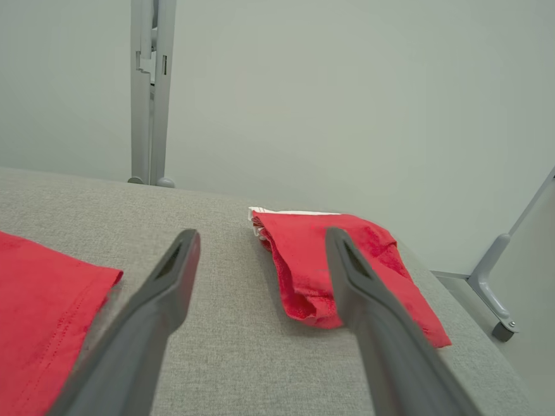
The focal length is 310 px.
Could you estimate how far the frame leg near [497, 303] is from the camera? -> ~93.2 cm
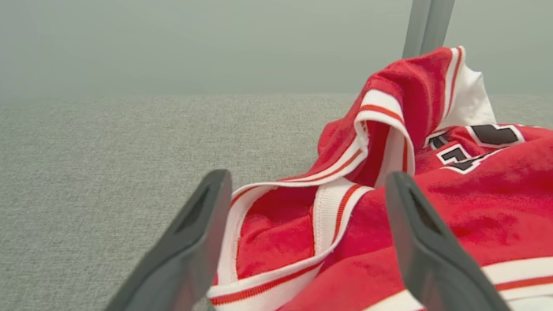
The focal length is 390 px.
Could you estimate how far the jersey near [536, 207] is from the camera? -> ~19.6 cm
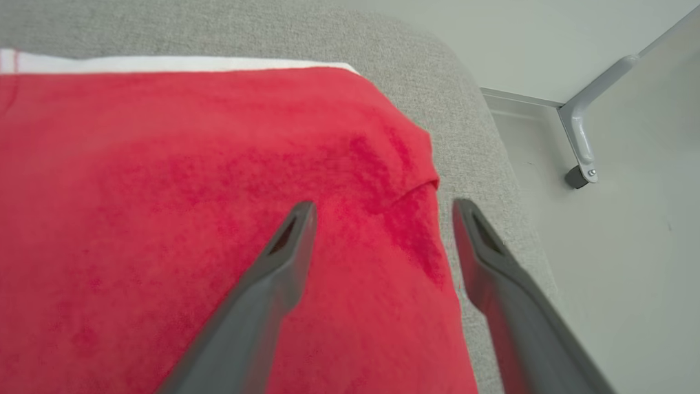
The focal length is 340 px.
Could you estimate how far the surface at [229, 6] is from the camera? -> ~20.7 cm
